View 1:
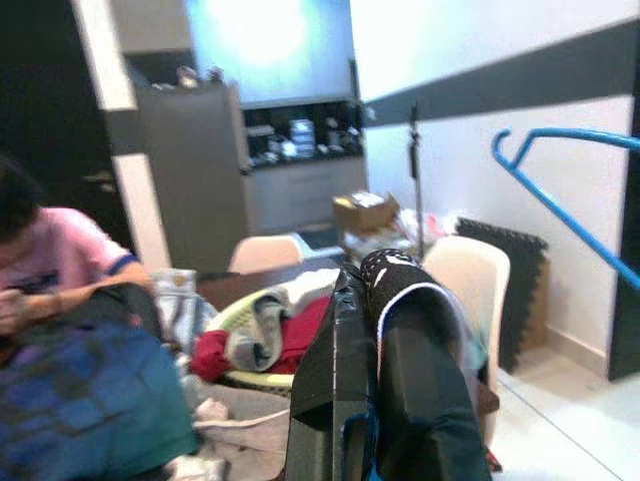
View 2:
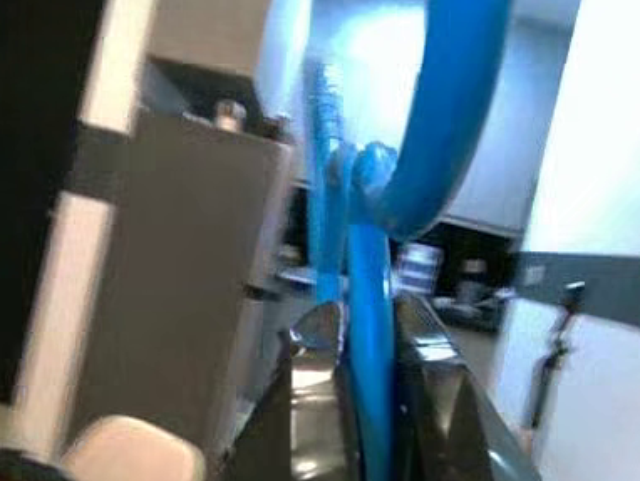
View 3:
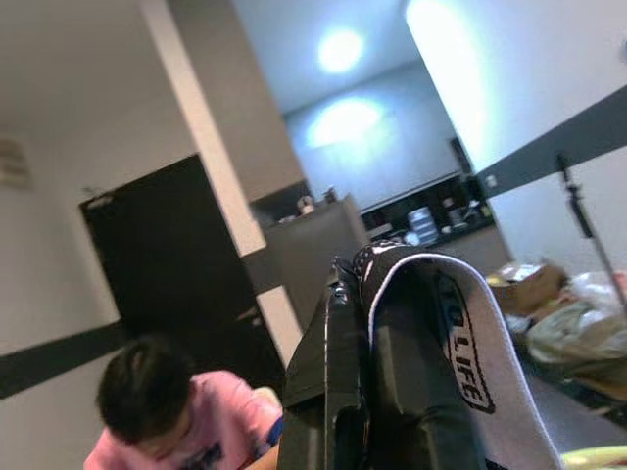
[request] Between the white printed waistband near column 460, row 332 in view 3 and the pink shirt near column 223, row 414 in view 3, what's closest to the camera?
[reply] white printed waistband
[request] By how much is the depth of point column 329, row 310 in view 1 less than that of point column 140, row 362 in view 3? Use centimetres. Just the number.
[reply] 71.8
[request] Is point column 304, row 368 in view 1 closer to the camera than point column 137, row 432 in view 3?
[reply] Yes.
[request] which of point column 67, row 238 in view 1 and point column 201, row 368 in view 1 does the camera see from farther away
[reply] point column 67, row 238 in view 1
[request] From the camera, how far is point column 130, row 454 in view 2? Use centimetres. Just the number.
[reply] 98.5
